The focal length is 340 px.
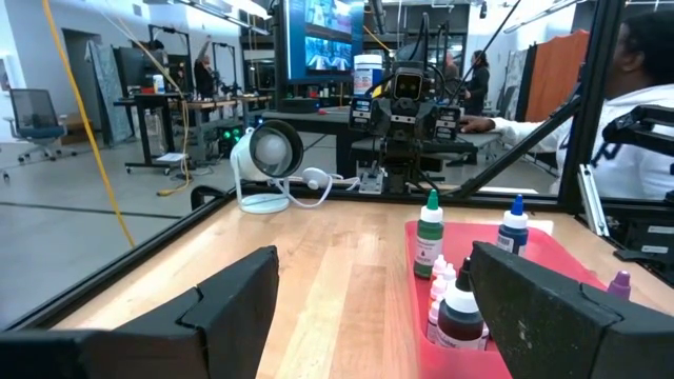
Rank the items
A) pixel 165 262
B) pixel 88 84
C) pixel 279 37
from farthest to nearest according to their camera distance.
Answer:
pixel 88 84, pixel 279 37, pixel 165 262

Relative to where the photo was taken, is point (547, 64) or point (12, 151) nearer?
point (547, 64)

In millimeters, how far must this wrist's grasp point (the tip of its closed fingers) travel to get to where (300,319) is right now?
288

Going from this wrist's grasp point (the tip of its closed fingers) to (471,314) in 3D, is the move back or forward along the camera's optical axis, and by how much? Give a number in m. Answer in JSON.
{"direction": "forward", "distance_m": 0.159}

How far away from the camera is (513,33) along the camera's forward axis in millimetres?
4252

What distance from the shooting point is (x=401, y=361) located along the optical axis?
311mm

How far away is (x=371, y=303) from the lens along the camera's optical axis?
0.395 meters

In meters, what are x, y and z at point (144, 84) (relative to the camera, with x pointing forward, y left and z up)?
(3.365, 1.942, 1.076)

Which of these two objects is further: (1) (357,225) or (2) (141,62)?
(2) (141,62)

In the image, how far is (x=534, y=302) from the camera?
0.074m

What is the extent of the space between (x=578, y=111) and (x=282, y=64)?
2.796 feet

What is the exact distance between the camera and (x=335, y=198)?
2.457ft

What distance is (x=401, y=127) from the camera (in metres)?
0.572

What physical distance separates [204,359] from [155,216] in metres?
2.706

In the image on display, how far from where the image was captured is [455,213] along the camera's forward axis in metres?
0.674

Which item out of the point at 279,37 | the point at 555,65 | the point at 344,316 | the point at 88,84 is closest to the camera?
the point at 344,316

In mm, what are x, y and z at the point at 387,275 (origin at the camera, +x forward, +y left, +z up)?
(454, -63, -110)

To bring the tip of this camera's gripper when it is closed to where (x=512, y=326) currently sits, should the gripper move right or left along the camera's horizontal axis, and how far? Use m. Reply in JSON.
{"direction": "right", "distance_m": 0.032}

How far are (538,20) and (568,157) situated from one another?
4.344 meters

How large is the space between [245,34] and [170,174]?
237.1 cm

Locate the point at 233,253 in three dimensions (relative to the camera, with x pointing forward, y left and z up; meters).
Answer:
(0.512, 0.160, -0.091)

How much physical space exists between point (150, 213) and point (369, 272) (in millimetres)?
2484

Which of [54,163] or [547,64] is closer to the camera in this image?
[547,64]

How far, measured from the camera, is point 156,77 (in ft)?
10.852

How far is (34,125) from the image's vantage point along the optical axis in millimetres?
3711

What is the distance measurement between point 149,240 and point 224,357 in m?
0.534

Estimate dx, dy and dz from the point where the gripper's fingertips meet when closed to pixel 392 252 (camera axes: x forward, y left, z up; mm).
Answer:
(408, -69, -71)
